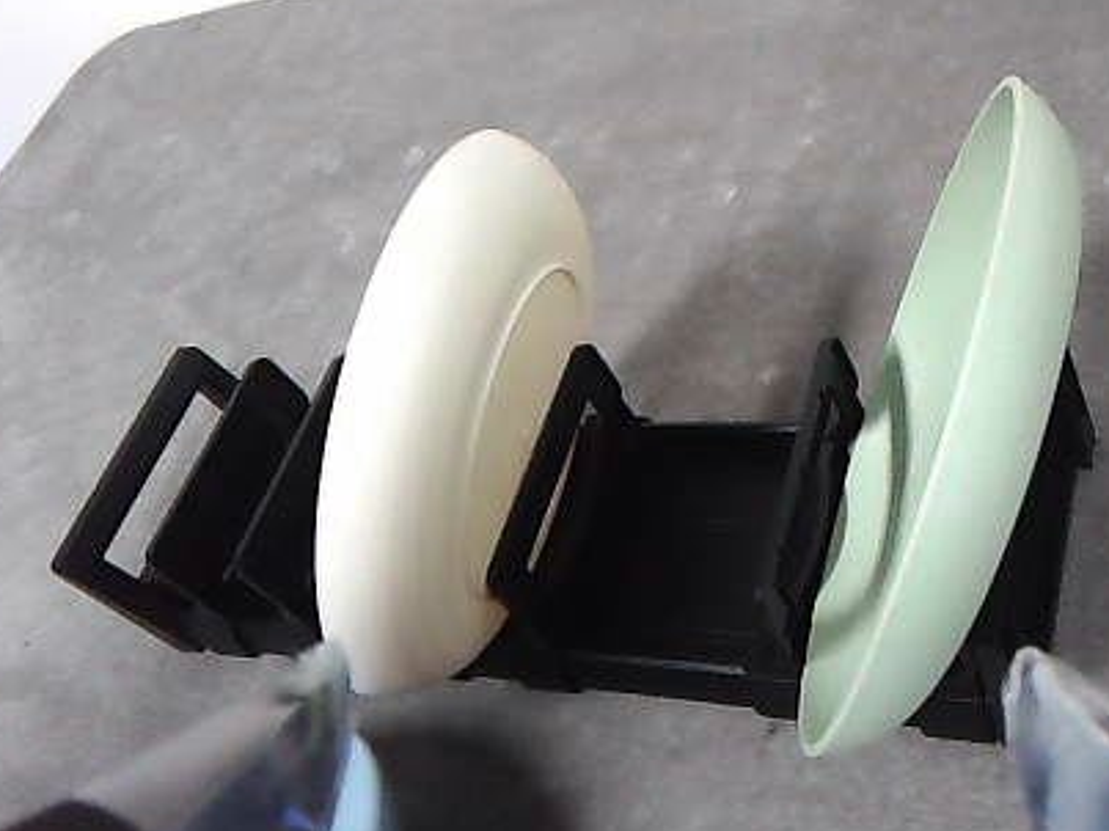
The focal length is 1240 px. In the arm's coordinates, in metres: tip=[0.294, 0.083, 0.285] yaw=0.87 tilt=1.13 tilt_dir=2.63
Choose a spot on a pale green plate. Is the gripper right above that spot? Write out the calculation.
Pale green plate: pixel (953, 425)
Going straight down, the gripper lands: below the image
Offset right in the image: about 0.026 m
Offset up in the image: about 0.111 m
Image right, in the arm's axes = (cos(yaw), sin(yaw)) = (cos(0.87), sin(0.87)) = (0.645, 0.764)
Image up, in the arm's axes = (-sin(yaw), cos(yaw)) = (-0.764, 0.645)
Move = offset right * image right + offset up * image up = 0.026 * (0.645, 0.764) + 0.111 * (-0.764, 0.645) = (-0.068, 0.091) m
Goal = tip + move = (0.294, 0.083) + (-0.068, 0.091) = (0.226, 0.174) m
Distance to move = sqrt((-0.068)^2 + 0.091^2) = 0.114 m
Lined up (within 0.02 m)? 0.114 >= 0.02, so no
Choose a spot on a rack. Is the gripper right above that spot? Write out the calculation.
Rack: pixel (664, 518)
Going straight down, the gripper lands: below the image
Offset right in the image: about -0.106 m
Offset up in the image: about 0.237 m
Image right, in the arm's axes = (cos(yaw), sin(yaw)) = (cos(0.87), sin(0.87)) = (0.645, 0.764)
Image up, in the arm's axes = (-sin(yaw), cos(yaw)) = (-0.764, 0.645)
Move = offset right * image right + offset up * image up = -0.106 * (0.645, 0.764) + 0.237 * (-0.764, 0.645) = (-0.249, 0.072) m
Goal = tip + move = (0.294, 0.083) + (-0.249, 0.072) = (0.045, 0.155) m
Distance to move = sqrt((-0.249)^2 + 0.072^2) = 0.259 m
Lined up (within 0.02 m)? 0.259 >= 0.02, so no
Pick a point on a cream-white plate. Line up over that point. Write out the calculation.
Cream-white plate: pixel (449, 438)
Going straight down, the gripper lands: below the image
Offset right in the image: about -0.117 m
Offset up in the image: about 0.168 m
Image right, in the arm's axes = (cos(yaw), sin(yaw)) = (cos(0.87), sin(0.87)) = (0.645, 0.764)
Image up, in the arm's axes = (-sin(yaw), cos(yaw)) = (-0.764, 0.645)
Move = offset right * image right + offset up * image up = -0.117 * (0.645, 0.764) + 0.168 * (-0.764, 0.645) = (-0.204, 0.019) m
Goal = tip + move = (0.294, 0.083) + (-0.204, 0.019) = (0.090, 0.102) m
Distance to move = sqrt((-0.204)^2 + 0.019^2) = 0.205 m
Lined up before moving (within 0.02 m)? 0.205 >= 0.02, so no
